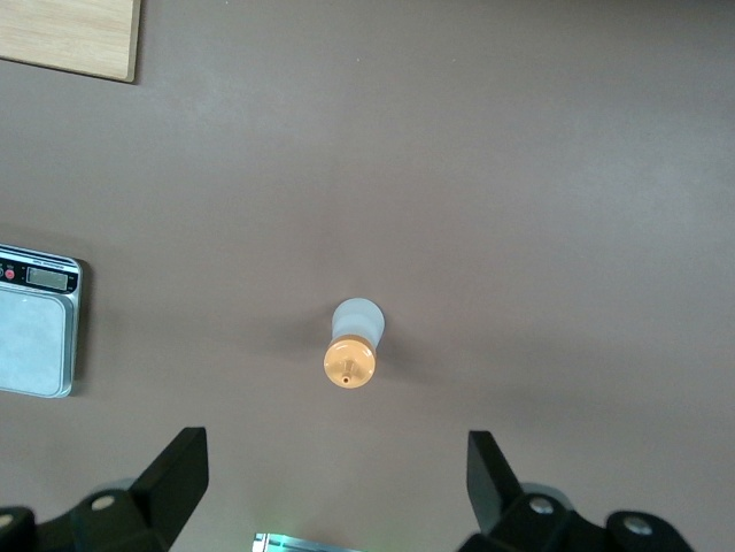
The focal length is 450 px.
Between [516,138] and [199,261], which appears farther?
[199,261]

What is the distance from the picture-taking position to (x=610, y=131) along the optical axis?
0.554 metres

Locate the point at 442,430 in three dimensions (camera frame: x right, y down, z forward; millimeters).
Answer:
(104, 219, 636)

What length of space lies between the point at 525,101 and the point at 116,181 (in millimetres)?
540

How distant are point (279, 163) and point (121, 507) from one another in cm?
51.6

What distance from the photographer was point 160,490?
0.382ft

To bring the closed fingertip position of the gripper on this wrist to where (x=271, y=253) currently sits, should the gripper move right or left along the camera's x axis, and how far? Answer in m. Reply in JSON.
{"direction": "left", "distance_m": 0.121}

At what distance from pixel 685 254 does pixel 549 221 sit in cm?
18.6

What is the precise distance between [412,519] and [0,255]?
2.253ft

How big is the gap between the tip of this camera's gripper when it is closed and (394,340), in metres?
0.453

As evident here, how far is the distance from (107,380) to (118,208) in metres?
0.249

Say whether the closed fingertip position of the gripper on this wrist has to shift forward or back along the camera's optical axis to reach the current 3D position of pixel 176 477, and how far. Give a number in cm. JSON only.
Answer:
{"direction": "back", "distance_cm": 3.8}

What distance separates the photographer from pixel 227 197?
1.920ft

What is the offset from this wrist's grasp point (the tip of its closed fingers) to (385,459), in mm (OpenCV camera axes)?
(33, 205, 484)

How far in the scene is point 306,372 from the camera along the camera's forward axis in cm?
62.7

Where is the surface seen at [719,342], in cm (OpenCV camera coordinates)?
(47.5, 8.7, 59.9)

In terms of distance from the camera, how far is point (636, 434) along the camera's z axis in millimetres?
627

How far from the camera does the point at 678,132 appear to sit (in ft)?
1.812

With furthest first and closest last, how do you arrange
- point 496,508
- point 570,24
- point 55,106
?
1. point 55,106
2. point 570,24
3. point 496,508

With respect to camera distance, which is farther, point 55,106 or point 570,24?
point 55,106

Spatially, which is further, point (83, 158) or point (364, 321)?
point (83, 158)

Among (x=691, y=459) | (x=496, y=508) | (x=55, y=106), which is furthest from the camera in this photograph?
(x=691, y=459)

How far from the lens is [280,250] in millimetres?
596

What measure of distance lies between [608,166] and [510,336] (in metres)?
0.252

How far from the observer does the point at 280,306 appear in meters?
0.610

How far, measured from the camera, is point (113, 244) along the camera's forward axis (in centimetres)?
60.2

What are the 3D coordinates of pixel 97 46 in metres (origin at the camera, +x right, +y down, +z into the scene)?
(-0.344, -0.291, 0.553)
